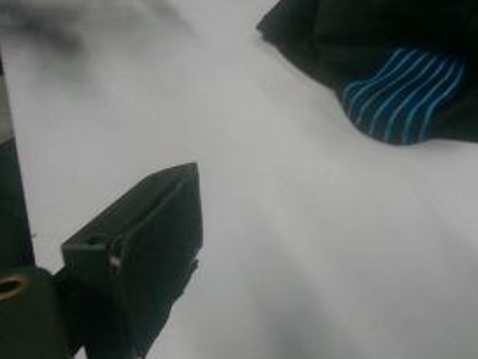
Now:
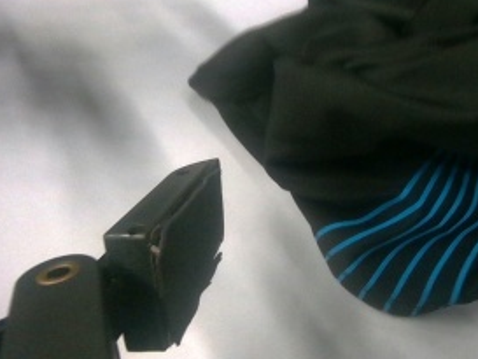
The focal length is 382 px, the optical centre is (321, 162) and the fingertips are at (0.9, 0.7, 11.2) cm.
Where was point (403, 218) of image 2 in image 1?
[394, 71]
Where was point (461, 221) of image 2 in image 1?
[432, 77]
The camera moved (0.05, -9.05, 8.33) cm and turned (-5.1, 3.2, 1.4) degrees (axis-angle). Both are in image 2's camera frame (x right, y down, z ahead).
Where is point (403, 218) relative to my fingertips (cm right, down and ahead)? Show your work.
Match in image 1: (394, 71)
Lens distortion: small
Without the rotation = (394, 71) rotated by (5.1, -3.2, -1.4) degrees = (371, 34)
Parallax in y = 34 − 218 = -184 px
Pixels from centre = 34 − 162 = -128 px
Depth = (focal length × move down − pixels from centre × move ahead) ÷ parallax = (382 × (-9.05) − (-128) × 8.33) ÷ (-184) = (-3457.1 − (-1066.24)) ÷ (-184) = -2390.86 ÷ (-184) = 13.0 cm
Right of the camera = (x − centre x) × depth ÷ focal length = (403 − 321) × 13.0 ÷ 382 = 2.8 cm
Down from the camera = (y − centre y) × depth ÷ focal length = (218 − 162) × 13.0 ÷ 382 = 1.9 cm
From the fingertips = (right, down, depth) − fingertips = (2.8, 1.9, 13.0) − (0.9, 0.7, 11.2) = (1.9, 1.2, 1.8) cm
Is that point where the fingertips would close? maybe
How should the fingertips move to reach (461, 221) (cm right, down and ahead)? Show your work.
Match in image 1: (432, 77)
Lens distortion: small
Without the rotation = (432, 77) rotated by (5.1, -3.2, -1.4) degrees = (409, 40)
Parallax in y = 40 − 221 = -181 px
Pixels from centre = 40 − 162 = -122 px
Depth = (focal length × move down − pixels from centre × move ahead) ÷ parallax = (382 × (-9.05) − (-122) × 8.33) ÷ (-181) = (-3457.1 − (-1016.26)) ÷ (-181) = -2440.84 ÷ (-181) = 13.5 cm
Right of the camera = (x − centre x) × depth ÷ focal length = (461 − 321) × 13.5 ÷ 382 = 4.9 cm
Down from the camera = (y − centre y) × depth ÷ focal length = (221 − 162) × 13.5 ÷ 382 = 2.1 cm
From the fingertips = (right, down, depth) − fingertips = (4.9, 2.1, 13.5) − (0.9, 0.7, 11.2) = (4.0, 1.4, 2.3) cm
Is that point where the fingertips would close? no
